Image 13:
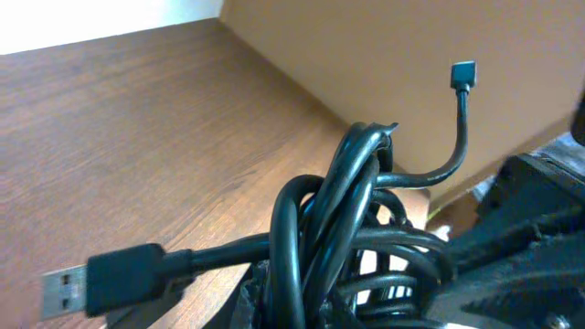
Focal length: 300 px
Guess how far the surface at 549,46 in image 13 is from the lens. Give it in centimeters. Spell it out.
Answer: Fifty-seven centimetres.
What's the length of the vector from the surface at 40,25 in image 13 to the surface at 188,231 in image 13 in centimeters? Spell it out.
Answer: Forty-three centimetres.
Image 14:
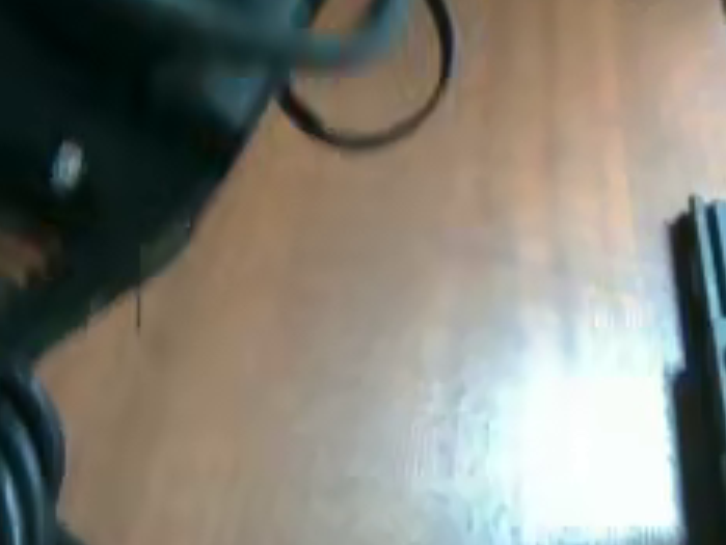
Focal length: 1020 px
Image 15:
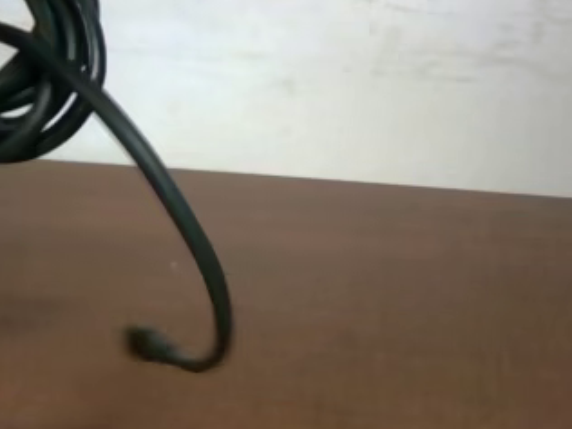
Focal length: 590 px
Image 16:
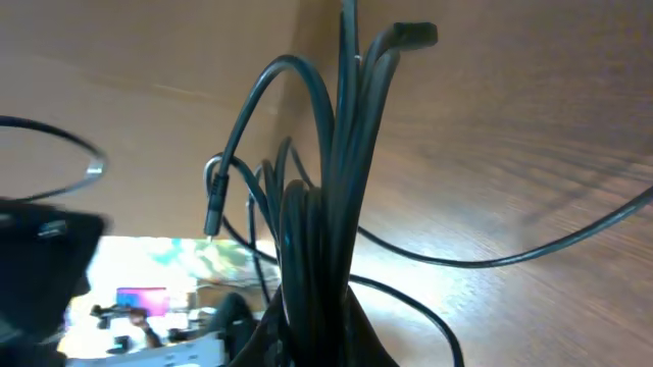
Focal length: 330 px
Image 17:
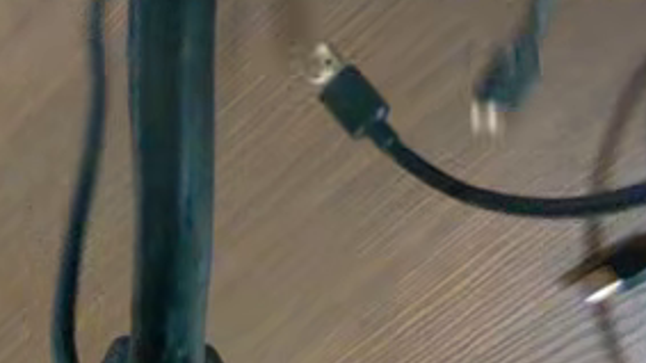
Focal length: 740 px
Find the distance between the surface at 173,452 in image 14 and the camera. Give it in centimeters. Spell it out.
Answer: Forty-five centimetres.
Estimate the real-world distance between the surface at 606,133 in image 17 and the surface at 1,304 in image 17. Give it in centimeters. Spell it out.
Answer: Thirty-one centimetres.
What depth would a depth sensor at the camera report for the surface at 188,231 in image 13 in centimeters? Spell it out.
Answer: Forty-four centimetres.
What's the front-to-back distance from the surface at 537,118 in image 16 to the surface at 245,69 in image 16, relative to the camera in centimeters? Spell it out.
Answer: Sixty-five centimetres.
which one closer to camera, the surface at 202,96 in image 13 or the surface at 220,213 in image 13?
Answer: The surface at 220,213 in image 13.
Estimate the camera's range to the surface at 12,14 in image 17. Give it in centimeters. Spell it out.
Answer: Thirty-nine centimetres.
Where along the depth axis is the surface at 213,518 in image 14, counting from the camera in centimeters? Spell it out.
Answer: Forty-three centimetres.
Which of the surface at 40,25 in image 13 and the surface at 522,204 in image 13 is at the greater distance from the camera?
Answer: The surface at 40,25 in image 13.
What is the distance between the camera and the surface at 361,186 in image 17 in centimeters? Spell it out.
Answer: Thirty-seven centimetres.
